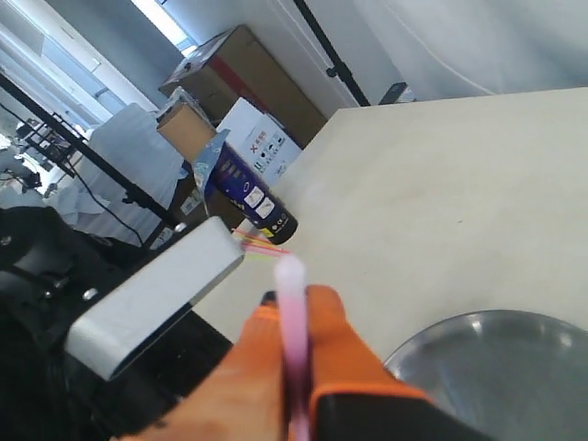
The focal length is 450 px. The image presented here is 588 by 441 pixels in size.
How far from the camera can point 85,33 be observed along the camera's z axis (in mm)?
3326

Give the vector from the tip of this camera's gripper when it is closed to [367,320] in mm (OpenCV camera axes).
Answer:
(88, 108, 417)

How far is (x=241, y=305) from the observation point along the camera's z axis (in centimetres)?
72.6

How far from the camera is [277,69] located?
2.150m

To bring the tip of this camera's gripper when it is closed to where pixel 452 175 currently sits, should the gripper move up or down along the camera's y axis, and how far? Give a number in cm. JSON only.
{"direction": "up", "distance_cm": 6.9}

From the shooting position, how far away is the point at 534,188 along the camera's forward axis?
52.2 cm

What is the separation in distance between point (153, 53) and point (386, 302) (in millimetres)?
3034

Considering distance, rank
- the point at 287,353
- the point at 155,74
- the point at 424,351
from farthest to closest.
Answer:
the point at 155,74, the point at 424,351, the point at 287,353

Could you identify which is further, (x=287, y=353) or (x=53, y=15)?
(x=53, y=15)

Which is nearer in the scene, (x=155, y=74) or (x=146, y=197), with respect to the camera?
(x=146, y=197)

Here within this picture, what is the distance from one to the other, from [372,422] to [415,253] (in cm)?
52.3

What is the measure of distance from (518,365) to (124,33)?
10.913 ft

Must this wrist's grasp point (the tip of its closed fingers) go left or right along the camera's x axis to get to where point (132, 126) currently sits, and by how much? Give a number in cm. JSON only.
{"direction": "left", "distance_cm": 69.5}

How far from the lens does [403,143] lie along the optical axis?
0.766 meters

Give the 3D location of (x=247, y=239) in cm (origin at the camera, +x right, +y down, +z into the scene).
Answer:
(-8.6, 7.5, 87.4)

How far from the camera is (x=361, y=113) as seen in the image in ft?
3.147

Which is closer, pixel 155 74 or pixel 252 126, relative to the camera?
pixel 252 126

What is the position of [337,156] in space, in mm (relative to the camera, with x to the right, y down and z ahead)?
(89, -86, 886)

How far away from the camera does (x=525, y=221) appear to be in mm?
497

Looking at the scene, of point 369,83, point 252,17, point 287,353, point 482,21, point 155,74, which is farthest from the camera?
point 155,74

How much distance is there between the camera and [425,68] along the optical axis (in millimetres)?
782

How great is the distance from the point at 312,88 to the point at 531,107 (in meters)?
1.497

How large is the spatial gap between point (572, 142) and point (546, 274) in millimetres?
188

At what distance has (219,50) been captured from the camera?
2.021 meters

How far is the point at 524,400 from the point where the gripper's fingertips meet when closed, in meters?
0.330

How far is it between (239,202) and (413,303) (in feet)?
1.090

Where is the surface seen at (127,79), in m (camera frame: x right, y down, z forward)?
(-1.248, -0.916, 3.448)
